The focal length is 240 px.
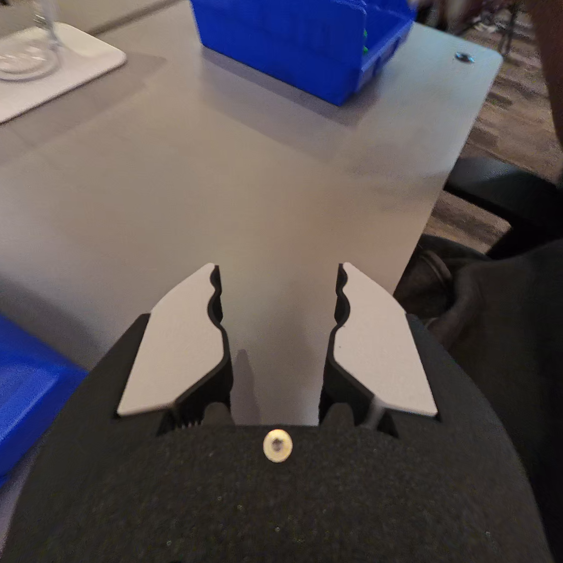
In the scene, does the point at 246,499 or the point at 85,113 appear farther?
the point at 85,113

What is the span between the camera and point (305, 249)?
24.3 centimetres

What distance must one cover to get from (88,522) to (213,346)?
4.3 centimetres

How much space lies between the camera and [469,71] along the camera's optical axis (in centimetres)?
42.4

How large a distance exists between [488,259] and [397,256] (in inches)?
9.97

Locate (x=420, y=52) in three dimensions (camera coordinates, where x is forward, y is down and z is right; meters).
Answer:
(0.439, -0.426, 0.258)

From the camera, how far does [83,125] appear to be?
29.4 cm

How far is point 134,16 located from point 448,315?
0.688 metres

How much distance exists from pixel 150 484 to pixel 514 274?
35.5cm

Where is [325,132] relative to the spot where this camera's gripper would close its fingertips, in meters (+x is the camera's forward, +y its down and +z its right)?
(0.180, -0.194, 0.061)

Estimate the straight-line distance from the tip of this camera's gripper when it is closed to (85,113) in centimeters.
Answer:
36.3

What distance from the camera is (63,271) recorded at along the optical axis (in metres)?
0.214

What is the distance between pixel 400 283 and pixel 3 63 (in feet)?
1.999

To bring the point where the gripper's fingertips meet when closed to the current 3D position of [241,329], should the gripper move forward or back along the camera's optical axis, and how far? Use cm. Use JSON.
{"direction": "forward", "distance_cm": 6.1}

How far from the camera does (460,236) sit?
1184mm

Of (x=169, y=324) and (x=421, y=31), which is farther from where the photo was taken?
(x=421, y=31)

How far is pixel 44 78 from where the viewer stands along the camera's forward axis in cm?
32.1

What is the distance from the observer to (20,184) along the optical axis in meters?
0.250

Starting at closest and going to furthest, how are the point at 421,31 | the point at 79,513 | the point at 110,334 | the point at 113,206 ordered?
the point at 79,513
the point at 110,334
the point at 113,206
the point at 421,31

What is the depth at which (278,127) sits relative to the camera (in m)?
0.321

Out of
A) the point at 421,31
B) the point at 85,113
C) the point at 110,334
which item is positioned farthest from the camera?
the point at 421,31

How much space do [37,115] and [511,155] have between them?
2.183 metres

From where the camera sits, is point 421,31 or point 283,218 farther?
point 421,31

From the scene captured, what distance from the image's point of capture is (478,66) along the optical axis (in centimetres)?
43.3

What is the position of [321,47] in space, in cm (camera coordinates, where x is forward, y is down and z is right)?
(29.9, -29.5, 5.1)

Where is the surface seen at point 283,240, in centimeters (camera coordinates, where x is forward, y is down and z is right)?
(24.5, -4.2, 0.2)

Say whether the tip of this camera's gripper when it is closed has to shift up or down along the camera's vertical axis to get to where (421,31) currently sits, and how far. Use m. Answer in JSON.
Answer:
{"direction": "up", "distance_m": 0.495}
